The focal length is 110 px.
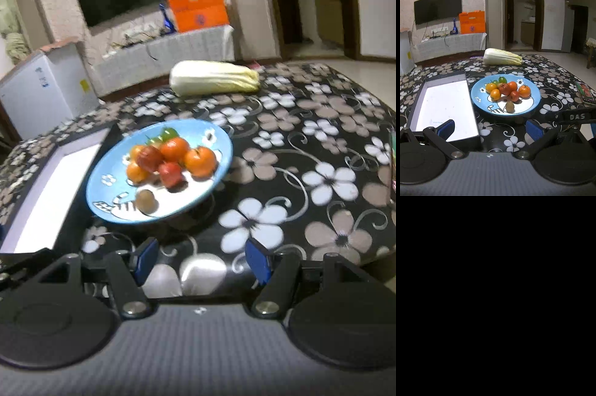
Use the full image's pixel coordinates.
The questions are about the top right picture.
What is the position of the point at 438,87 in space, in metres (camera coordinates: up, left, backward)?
(0.040, 0.230, -0.392)

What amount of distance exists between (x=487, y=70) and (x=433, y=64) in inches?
63.82

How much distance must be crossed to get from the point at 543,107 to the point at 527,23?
338.7cm

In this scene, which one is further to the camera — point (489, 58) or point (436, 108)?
point (489, 58)

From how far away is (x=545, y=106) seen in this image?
320mm

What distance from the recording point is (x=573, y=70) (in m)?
1.781

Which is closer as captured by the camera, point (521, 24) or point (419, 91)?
point (419, 91)

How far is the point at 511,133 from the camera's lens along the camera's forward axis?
0.248m

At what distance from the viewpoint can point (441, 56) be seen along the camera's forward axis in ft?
5.277

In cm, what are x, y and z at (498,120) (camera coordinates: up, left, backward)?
(-5.6, -0.1, -28.0)

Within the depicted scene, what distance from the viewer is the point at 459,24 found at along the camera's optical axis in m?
1.671

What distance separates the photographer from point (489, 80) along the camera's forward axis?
0.390m

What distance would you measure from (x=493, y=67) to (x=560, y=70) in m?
0.379

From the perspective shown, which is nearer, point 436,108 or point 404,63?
point 436,108

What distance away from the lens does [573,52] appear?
3.090 meters

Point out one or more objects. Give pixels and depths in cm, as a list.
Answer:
- blue plate [534, 96]: 32.8 cm
- flowered tablecloth [551, 75]: 49.3 cm
- phone [585, 92]: 36.4 cm
- napa cabbage [502, 57]: 53.0 cm

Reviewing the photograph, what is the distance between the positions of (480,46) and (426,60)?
964 millimetres

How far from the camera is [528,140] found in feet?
0.767
